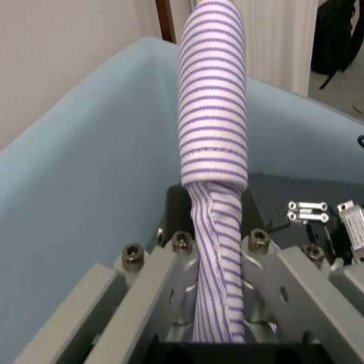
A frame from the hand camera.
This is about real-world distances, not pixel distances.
[INFO] Euclidean distance the spot at <64, 277> to the spot at <221, 19>: 20.6 inches.
[INFO] Euclidean distance the spot at <22, 261> to the spot at <333, 172>: 28.3 inches.
[INFO] Euclidean distance the spot at <79, 189> to the spot at <328, 182>: 24.2 inches.
[INFO] the spot at <64, 277> vs the spot at <22, 261> farther: The spot at <64, 277>.
[INFO] depth reading for the spot at <95, 104>: 22.1 inches.
[INFO] the spot at <328, 182> camera range: 25.3 inches.
[INFO] more distant of the spot at <221, 19> / the spot at <79, 189>: The spot at <79, 189>.
